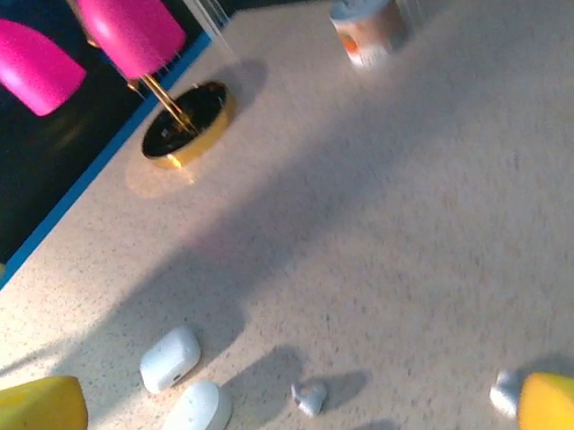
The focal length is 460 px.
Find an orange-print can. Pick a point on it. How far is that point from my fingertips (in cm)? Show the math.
Where the fingertips would meet: at (300, 399), depth ≈ 9.3 cm
Orange-print can: at (365, 14), depth ≈ 49.7 cm
Forward = object depth - fingertip depth = 49.7 - 9.3 = 40.4 cm
Right of the fingertips ≈ 7.8 cm
Down from the fingertips ≈ -27.3 cm
Total distance = √(forward² + right² + down²) = √(40.4² + 7.8² + (-27.3)²) = 49.4 cm
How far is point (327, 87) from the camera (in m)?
0.559
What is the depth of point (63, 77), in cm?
55.8
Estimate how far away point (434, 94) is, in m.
0.461
